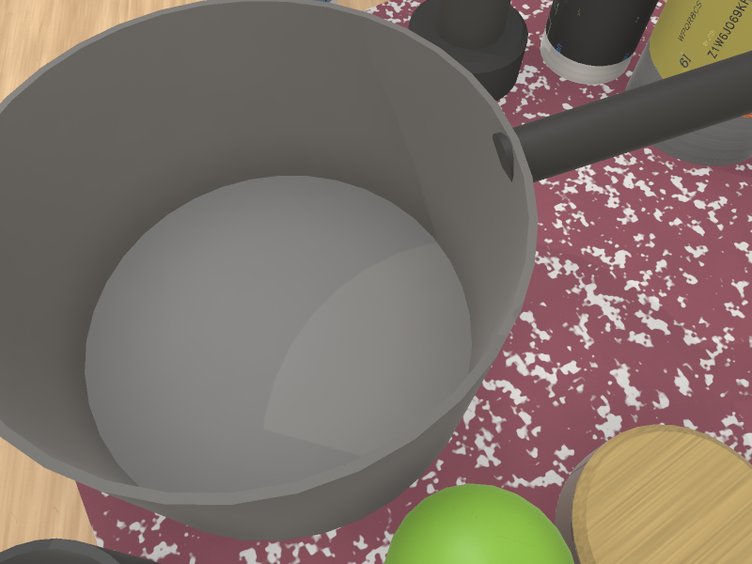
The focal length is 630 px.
camera to the spot at pixel column 415, row 190 distance pls
Roughly is fine.
It's 322 millimeters away.
does the camera sit more than 200 millimeters from the pot at pixel column 275, row 254
Reply YES or NO.
YES
how far away is the spot at pixel column 131, row 398 from the camera in this shot
Roughly is fine.
292 millimeters.
Do you think the spot at pixel column 656, row 476 or the spot at pixel column 239, row 77 is closer to the camera?
Looks like the spot at pixel column 656, row 476.
Find the distance between the spot at pixel column 125, row 41 and the camera. Roughly is fine.
254 millimeters from the camera.
please estimate depth for the spot at pixel column 289, row 456
Roughly is fine.
Close to 280 millimeters.
What's the distance to the spot at pixel column 734, row 483 from the camera position? Roughly is fine.
About 246 millimeters from the camera.
